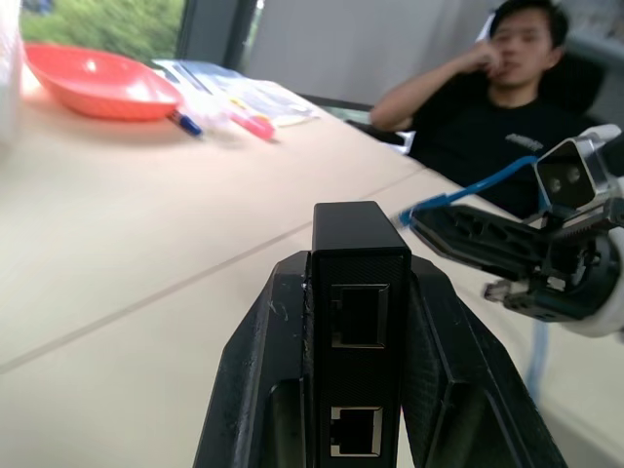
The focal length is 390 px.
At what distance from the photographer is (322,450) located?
84mm

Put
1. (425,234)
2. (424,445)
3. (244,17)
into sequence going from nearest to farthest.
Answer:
(424,445)
(425,234)
(244,17)

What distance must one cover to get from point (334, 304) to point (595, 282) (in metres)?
0.169

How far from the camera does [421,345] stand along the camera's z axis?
6.7 centimetres

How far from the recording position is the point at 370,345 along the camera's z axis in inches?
3.13

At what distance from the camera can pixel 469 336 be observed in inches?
2.52

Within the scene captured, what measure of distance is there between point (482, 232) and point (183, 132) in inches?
14.31

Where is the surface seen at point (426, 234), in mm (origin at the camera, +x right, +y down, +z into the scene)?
(55, 0, 185)

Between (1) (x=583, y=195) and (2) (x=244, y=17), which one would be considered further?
(2) (x=244, y=17)

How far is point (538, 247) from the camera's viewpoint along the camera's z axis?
0.192 m

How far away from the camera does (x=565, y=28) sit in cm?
94.3

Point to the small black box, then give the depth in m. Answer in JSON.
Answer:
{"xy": [359, 322], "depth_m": 0.079}

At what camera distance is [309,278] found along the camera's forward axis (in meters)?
0.079

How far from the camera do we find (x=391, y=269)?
7.7 centimetres

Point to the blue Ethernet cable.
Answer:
(466, 192)

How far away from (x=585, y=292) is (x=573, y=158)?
0.242 ft

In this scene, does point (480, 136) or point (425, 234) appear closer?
point (425, 234)

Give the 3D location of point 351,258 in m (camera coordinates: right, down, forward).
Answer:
(0.008, 0.005, 0.077)

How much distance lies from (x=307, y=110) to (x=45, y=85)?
1.259 ft
